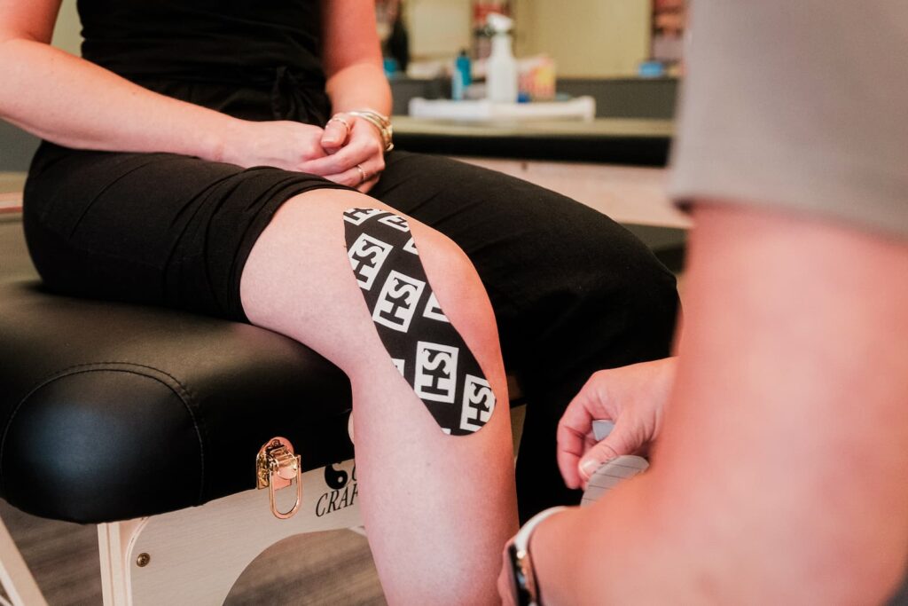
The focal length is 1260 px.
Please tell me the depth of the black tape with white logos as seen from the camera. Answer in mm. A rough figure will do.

955 mm

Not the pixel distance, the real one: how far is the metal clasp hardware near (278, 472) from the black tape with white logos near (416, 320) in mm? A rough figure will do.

178 mm

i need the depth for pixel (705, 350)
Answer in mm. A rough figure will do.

693 mm

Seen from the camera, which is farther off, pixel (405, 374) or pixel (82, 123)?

pixel (82, 123)

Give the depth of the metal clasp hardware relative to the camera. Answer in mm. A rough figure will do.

1016 mm

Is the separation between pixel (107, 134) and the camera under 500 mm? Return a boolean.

false

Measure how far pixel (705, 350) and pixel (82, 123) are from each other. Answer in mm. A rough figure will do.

685 mm

